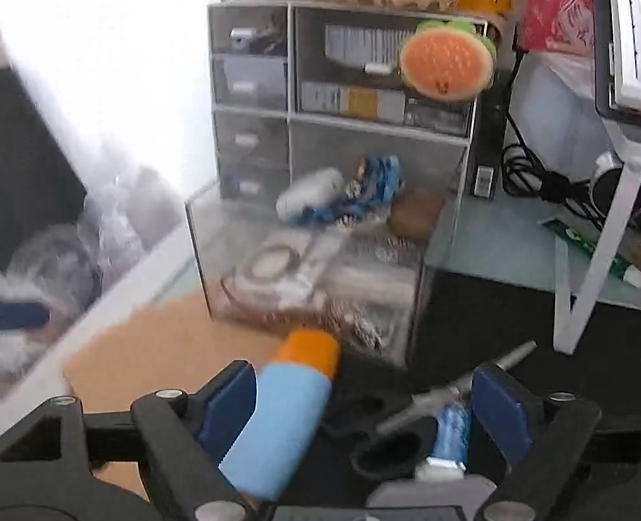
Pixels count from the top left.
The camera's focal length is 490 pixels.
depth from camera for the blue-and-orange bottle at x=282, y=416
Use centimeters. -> Depth: 22.5 centimeters.
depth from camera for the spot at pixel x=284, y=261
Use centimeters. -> Depth: 31.2 centimeters.
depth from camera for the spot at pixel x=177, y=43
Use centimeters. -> Depth: 53.9 centimeters.
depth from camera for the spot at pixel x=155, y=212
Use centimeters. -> Depth: 70.9 centimeters.
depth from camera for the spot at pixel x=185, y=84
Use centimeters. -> Depth: 56.7 centimeters.
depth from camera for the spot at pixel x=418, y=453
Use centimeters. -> Depth: 21.1 centimeters.
